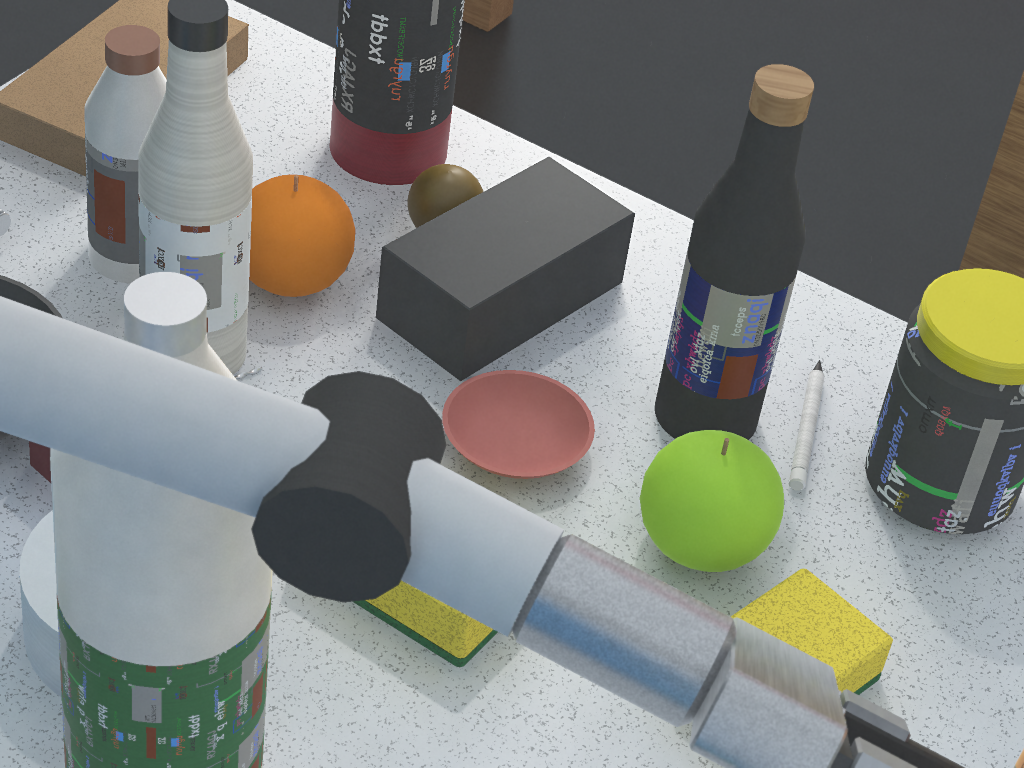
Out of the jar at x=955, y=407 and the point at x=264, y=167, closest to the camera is the jar at x=955, y=407.
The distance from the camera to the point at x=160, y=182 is 111 centimetres.
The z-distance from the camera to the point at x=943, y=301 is 113 centimetres.
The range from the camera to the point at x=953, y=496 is 116 centimetres.
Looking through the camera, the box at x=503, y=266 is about 123 centimetres away.
